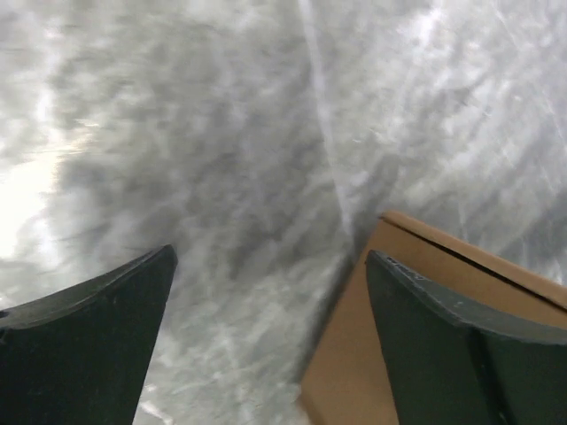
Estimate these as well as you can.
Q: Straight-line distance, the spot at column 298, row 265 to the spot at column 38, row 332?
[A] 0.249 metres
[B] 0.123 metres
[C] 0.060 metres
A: [B] 0.123 metres
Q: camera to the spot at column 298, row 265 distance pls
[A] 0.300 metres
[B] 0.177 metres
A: [B] 0.177 metres
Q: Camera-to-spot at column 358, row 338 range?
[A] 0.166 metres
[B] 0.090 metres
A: [A] 0.166 metres
